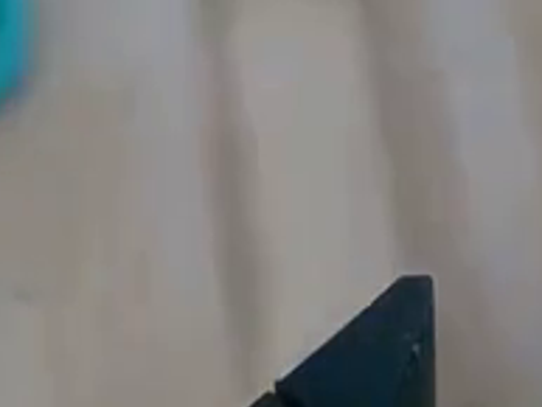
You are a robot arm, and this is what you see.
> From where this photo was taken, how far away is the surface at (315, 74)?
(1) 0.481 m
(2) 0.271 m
(2)
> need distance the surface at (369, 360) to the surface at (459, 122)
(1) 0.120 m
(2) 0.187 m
(2)
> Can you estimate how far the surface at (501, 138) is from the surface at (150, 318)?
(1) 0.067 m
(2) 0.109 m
(2)
